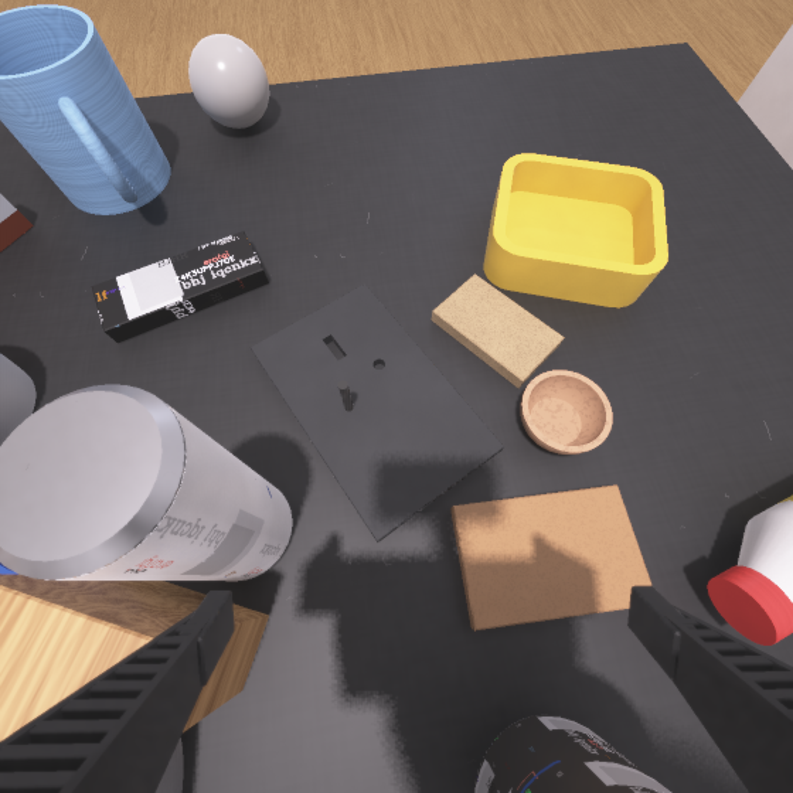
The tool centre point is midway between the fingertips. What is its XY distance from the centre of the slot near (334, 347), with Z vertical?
Approximately 6.1 inches
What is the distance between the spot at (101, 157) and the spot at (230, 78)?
Approximately 5.1 inches
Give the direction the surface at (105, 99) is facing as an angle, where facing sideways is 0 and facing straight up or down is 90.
Approximately 0°
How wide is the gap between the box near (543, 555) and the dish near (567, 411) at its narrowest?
Approximately 0.8 inches
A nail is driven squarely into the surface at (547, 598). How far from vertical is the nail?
Approximately 0°
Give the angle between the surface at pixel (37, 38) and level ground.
Approximately 90°
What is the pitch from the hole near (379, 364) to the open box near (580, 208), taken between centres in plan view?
Approximately 6.9 inches
